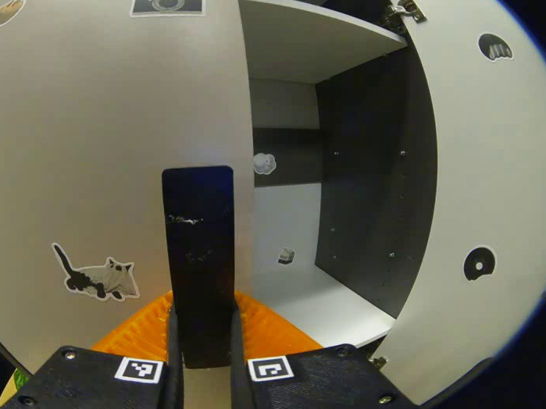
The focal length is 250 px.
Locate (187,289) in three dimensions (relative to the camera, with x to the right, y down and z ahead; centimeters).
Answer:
(-3.6, 4.5, 10.3)

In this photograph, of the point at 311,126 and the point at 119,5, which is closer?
the point at 119,5

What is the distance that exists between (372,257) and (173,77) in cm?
38.3

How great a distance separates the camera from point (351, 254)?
426mm

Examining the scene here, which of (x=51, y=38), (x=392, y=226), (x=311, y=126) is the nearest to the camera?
(x=51, y=38)

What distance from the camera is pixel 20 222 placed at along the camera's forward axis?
0.296 feet

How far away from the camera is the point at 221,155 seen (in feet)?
0.422

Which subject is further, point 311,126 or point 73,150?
point 311,126

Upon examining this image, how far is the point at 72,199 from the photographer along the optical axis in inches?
4.03

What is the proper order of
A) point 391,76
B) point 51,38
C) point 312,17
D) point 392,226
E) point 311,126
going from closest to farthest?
point 51,38 → point 312,17 → point 391,76 → point 392,226 → point 311,126

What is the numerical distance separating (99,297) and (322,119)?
465mm

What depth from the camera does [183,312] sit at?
0.346 feet

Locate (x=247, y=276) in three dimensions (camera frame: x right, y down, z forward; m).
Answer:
(-0.014, 0.052, 0.151)

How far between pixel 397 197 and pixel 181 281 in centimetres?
30.6

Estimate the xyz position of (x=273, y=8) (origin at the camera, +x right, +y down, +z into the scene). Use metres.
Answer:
(0.018, -0.206, 0.168)

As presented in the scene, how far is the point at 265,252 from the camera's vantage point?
495mm

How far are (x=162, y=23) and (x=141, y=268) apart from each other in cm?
16.6

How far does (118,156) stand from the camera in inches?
4.24

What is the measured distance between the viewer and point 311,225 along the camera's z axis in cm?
51.6

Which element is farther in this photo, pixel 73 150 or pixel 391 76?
pixel 391 76

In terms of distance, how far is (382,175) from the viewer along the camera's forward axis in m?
0.340

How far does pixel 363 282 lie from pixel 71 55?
1.568ft

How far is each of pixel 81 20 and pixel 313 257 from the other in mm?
568
